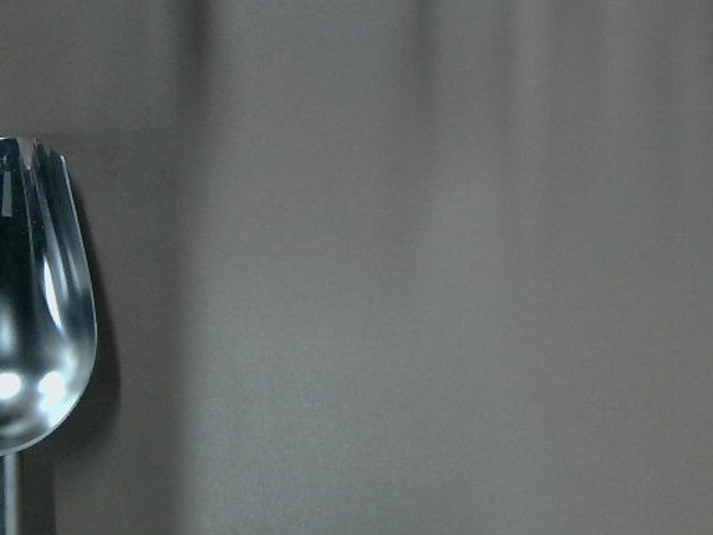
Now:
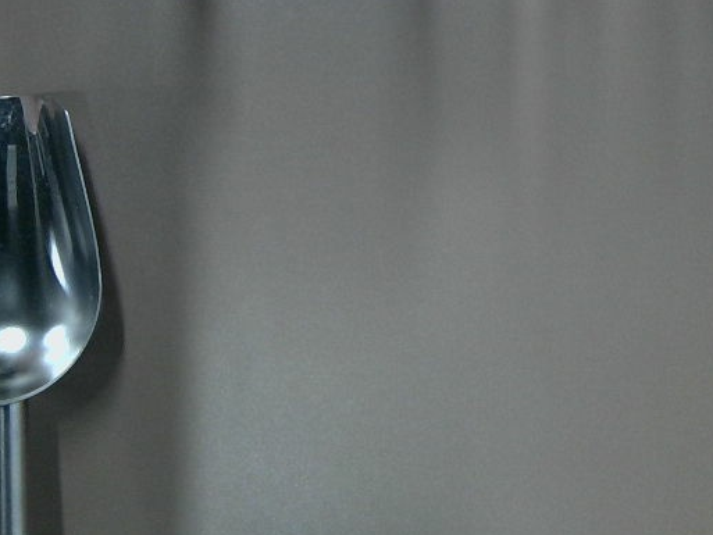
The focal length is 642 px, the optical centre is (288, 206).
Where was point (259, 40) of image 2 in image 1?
[256, 80]
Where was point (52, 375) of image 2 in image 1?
[48, 424]
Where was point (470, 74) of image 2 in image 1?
[469, 113]
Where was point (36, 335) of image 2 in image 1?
[31, 380]
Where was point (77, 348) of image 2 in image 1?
[73, 394]
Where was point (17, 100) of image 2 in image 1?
[13, 142]
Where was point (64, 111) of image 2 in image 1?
[60, 156]
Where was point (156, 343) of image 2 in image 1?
[153, 385]
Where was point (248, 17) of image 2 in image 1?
[245, 56]
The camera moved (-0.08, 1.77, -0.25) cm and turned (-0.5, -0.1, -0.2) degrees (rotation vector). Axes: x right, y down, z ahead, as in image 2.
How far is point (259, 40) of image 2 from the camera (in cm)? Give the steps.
In image 1: (256, 80)
Lens distortion: small
Without the rotation = (256, 80) rotated by (0.5, 0.1, 0.2) degrees = (258, 74)
Parallax in y = 74 - 40 = 34 px
Pixels from centre = 74 - 206 = -132 px
Depth = (focal length * move down - pixels from centre * move ahead) / parallax = (642 * 1.77 - (-132) * (-0.25)) / 34 = (1136.34 - 33) / 34 = 1103.34 / 34 = 32.5 cm
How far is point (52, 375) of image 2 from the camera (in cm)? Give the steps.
In image 1: (48, 424)
Lens distortion: small
Without the rotation = (48, 424) rotated by (0.5, 0.1, 0.2) degrees = (49, 417)
Parallax in y = 417 - 375 = 42 px
Pixels from centre = 417 - 206 = 211 px
Depth = (focal length * move down - pixels from centre * move ahead) / parallax = (642 * 1.77 - 211 * (-0.25)) / 42 = (1136.34 - (-52.75)) / 42 = 1189.09 / 42 = 28.3 cm
